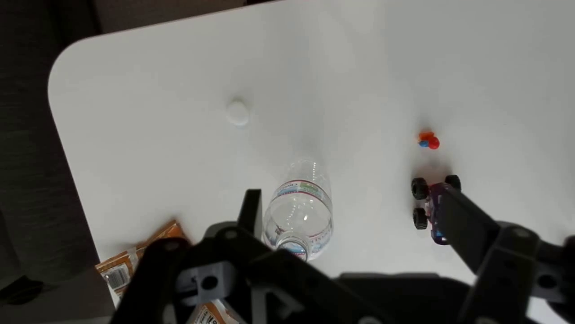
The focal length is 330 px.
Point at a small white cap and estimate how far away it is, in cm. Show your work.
Location: (237, 113)
Opposite edges: (229, 102), (246, 123)
Span in pixels = sqrt((246 - 229)^2 + (123 - 102)^2) = 27 px
True span ≈ 3.4 cm
Depth = focal length * true span / span in pixels = 330 * 3.4 / 27 = 41.6 cm
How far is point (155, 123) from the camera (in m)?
0.433
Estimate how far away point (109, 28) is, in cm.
112.8
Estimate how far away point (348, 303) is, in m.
0.075
